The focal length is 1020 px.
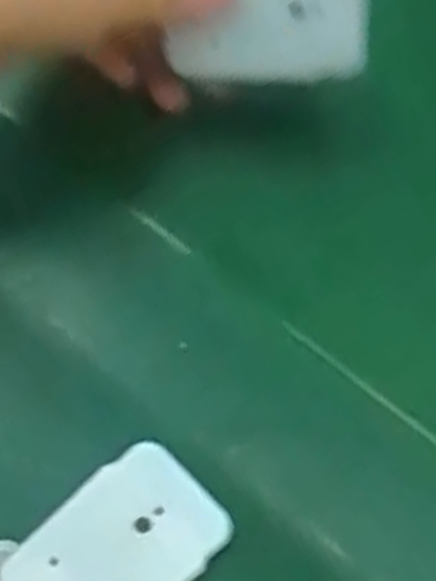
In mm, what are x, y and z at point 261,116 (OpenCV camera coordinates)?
(16, -65, 396)

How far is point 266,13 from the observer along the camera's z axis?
14.39 inches

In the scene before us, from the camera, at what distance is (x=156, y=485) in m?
0.323

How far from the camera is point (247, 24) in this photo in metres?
0.366

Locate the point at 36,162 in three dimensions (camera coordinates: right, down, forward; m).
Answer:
(-0.069, -0.048, 0.385)

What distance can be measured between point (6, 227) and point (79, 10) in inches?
3.47

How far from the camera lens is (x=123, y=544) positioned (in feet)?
1.037

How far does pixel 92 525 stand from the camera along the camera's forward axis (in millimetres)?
317

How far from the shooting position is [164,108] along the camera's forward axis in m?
0.387

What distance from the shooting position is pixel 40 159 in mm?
386

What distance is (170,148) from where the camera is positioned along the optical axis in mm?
394

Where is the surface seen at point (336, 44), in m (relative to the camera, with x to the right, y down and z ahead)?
(0.041, -0.085, 0.368)

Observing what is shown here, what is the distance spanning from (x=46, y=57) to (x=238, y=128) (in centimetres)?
7.8

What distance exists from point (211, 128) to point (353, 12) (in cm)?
6.6

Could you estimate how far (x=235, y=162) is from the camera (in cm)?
40.0
